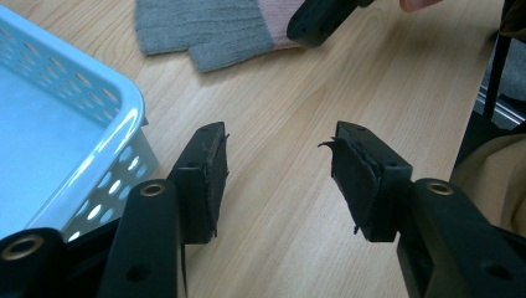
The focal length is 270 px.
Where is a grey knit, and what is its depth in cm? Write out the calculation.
Position in the image: (216, 27)
Endpoints: (138, 36), (269, 36)
Size in pixels = 269 - 138 = 131 px
Physical size ≈ 10.6 cm
Depth = focal length * physical size / size in pixels = 270 * 10.6 / 131 = 21.8 cm
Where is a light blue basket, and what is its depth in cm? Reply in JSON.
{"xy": [53, 139], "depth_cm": 17.9}
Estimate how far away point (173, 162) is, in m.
0.19
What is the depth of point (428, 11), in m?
0.28
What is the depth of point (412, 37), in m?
0.26
